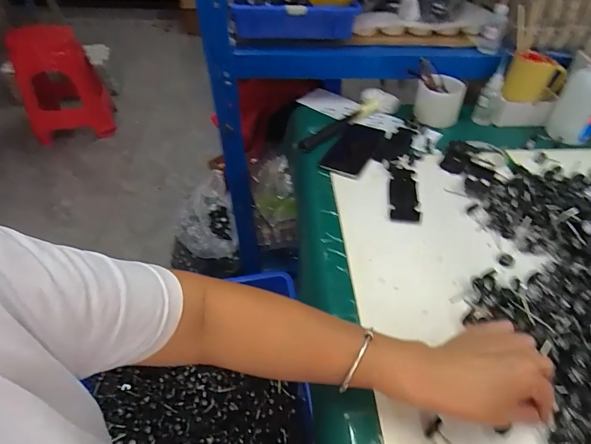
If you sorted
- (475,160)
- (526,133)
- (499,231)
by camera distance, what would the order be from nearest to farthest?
(499,231) → (475,160) → (526,133)

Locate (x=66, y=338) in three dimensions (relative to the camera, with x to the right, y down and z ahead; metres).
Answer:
(-0.138, 0.071, 0.247)

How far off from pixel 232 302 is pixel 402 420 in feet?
0.63

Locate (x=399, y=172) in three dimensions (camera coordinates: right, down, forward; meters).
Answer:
(0.175, -0.083, 0.617)

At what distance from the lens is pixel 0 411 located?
200mm

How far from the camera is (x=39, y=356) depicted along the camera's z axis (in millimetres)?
228

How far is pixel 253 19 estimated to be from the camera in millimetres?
722

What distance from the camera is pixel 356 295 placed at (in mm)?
457

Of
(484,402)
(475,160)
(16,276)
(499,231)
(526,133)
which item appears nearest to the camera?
(16,276)

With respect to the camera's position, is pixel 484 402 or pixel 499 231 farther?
pixel 499 231

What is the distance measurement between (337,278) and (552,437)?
0.882 ft

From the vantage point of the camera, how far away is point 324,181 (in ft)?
2.06

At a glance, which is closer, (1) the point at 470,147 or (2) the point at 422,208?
(2) the point at 422,208

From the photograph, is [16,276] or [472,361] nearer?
[16,276]

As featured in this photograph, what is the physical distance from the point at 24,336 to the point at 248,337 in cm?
15.9

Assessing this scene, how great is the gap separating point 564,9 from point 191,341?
92.1cm

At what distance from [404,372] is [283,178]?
0.70 meters

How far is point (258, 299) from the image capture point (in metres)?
0.35

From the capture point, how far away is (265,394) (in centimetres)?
99.0

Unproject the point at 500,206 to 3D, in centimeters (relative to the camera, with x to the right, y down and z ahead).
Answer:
(30.8, -2.3, 53.3)

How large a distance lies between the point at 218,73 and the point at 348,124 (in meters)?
0.29

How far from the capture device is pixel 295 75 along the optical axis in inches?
30.69

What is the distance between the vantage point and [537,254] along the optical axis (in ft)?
1.59
